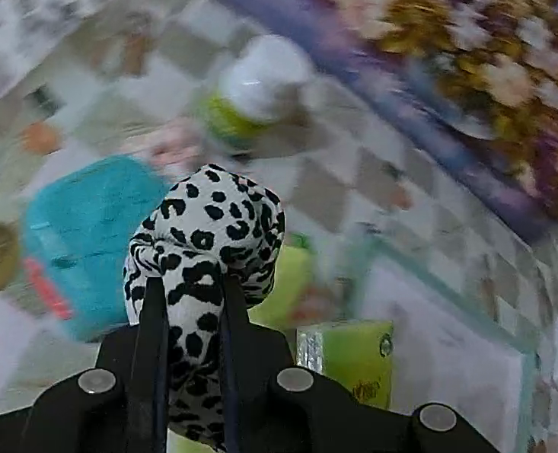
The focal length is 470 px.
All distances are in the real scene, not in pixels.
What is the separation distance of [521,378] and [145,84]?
0.52m

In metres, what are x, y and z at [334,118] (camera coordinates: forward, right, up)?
(0.506, 0.064, 0.117)

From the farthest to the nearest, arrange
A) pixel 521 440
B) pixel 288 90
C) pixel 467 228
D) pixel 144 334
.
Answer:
1. pixel 467 228
2. pixel 521 440
3. pixel 288 90
4. pixel 144 334

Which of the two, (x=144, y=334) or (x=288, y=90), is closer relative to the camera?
(x=144, y=334)

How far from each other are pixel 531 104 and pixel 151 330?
58.3cm

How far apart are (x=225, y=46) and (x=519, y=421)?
0.53m

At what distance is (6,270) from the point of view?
255 millimetres

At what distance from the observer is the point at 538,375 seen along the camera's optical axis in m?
0.54

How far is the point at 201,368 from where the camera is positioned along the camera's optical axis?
0.10 meters

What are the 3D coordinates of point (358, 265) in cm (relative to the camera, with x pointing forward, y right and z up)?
(40.9, 7.1, -3.5)

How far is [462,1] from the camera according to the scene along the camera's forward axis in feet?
1.51

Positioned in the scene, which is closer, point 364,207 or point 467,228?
point 364,207

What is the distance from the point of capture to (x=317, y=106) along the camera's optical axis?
49.9cm

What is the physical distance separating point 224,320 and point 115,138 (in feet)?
0.91

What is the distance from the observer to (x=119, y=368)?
0.09 metres

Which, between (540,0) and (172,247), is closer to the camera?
(172,247)

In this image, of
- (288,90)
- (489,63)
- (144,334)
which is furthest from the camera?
(489,63)

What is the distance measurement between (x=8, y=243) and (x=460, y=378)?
433 millimetres

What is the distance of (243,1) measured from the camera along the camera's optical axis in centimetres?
49.8

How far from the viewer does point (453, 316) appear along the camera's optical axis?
0.47 m

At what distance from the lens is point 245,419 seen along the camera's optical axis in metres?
0.08

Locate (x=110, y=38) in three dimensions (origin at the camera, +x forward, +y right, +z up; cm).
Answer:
(37.5, -14.8, 16.9)

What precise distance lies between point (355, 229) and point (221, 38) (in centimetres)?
24.1
